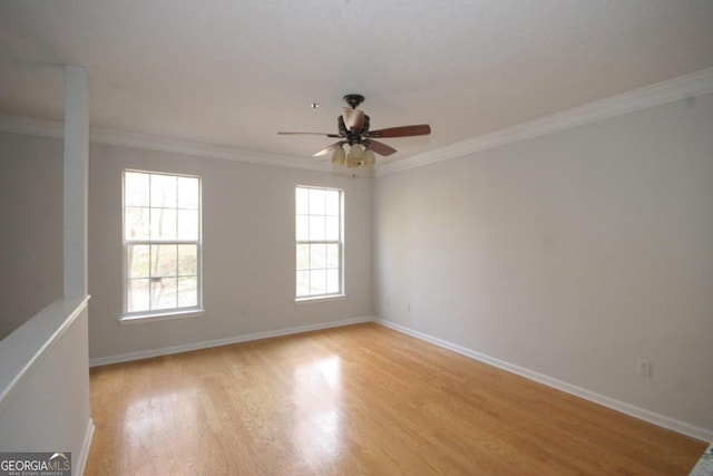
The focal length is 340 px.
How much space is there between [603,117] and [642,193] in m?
0.73

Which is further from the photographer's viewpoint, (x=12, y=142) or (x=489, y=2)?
(x=12, y=142)

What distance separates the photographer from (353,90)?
2.69 metres

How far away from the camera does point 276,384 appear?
10.7ft

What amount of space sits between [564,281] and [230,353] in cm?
372

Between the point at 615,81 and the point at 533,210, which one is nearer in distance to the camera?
the point at 615,81

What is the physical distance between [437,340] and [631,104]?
10.5 feet

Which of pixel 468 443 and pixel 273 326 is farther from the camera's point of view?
pixel 273 326

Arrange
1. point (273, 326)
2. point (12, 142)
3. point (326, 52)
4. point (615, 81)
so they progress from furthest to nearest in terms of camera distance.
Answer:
point (273, 326), point (12, 142), point (615, 81), point (326, 52)

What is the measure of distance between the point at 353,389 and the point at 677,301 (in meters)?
2.67

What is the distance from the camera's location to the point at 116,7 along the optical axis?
1732 millimetres

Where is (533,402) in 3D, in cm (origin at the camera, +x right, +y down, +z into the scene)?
(152, 142, 292)

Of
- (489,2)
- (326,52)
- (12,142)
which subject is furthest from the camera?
(12,142)

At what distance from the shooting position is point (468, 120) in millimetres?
3363

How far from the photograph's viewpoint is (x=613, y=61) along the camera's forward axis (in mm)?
2254

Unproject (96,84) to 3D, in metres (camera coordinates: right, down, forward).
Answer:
(-2.01, -1.19, 2.62)

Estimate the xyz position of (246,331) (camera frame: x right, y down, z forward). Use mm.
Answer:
(-1485, 1266, 4582)

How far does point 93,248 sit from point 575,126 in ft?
16.5

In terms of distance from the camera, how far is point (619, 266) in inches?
111

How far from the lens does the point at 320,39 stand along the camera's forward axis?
200 centimetres

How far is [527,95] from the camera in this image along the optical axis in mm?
2771

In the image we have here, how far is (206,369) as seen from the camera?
360 centimetres

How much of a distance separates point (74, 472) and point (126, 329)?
223cm
